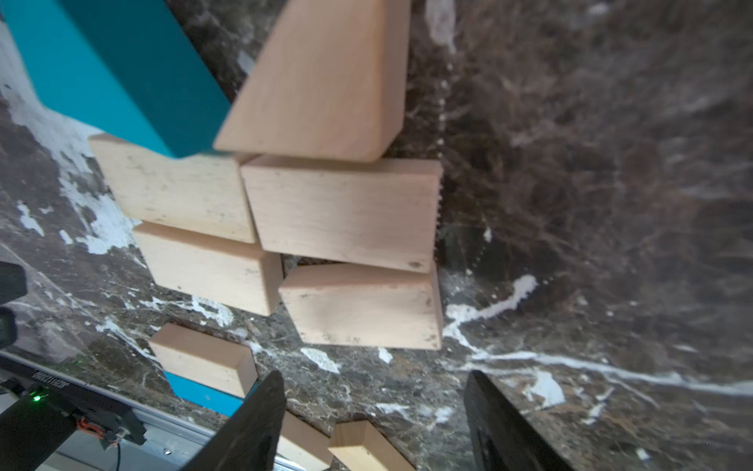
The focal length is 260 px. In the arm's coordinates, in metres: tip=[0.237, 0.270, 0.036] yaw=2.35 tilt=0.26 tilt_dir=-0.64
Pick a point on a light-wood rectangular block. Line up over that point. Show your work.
Light-wood rectangular block: at (351, 305)
Where the gripper would land: (391, 326)
Gap right in the image ≈ -0.013 m
Gap up in the image ≈ 0.023 m
Image right, in the arm's axes = (cos(yaw), sin(yaw)) = (cos(2.35), sin(2.35)) = (-0.703, 0.711)
Image up, in the arm's axes = (-sin(yaw), cos(yaw)) = (-0.711, -0.703)
Move = gap right × image right + gap up × image up = -0.013 × (-0.703, 0.711) + 0.023 × (-0.711, -0.703) = (-0.007, -0.025) m
New position = tip + move = (0.237, 0.270) + (-0.007, -0.025) = (0.230, 0.245) m
Distance to move = √((-0.007)² + (-0.025)²) = 0.026 m
Lined up before the move (within 0.02 m)? 0.026 ≥ 0.02, so no
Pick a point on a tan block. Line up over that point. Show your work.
Tan block: at (194, 355)
Where the gripper would land: (391, 326)
Gap right in the image ≈ -0.109 m
Gap up in the image ≈ -0.038 m
Image right, in the arm's axes = (cos(yaw), sin(yaw)) = (cos(2.35), sin(2.35)) = (-0.703, 0.711)
Image up, in the arm's axes = (-sin(yaw), cos(yaw)) = (-0.711, -0.703)
Move = gap right × image right + gap up × image up = -0.109 × (-0.703, 0.711) + (-0.038) × (-0.711, -0.703) = (0.104, -0.051) m
New position = tip + move = (0.237, 0.270) + (0.104, -0.051) = (0.341, 0.219) m
Distance to move = √(0.104² + (-0.051)²) = 0.116 m
Lined up before the move (within 0.02 m)? 0.116 ≥ 0.02, so no
